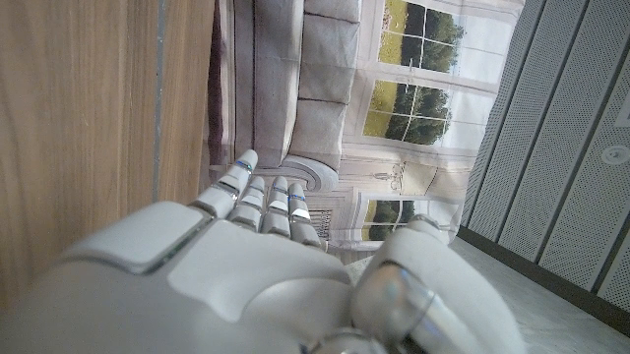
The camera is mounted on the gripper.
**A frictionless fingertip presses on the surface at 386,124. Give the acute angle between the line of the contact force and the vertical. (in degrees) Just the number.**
78

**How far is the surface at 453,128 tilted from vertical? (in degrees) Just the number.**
4

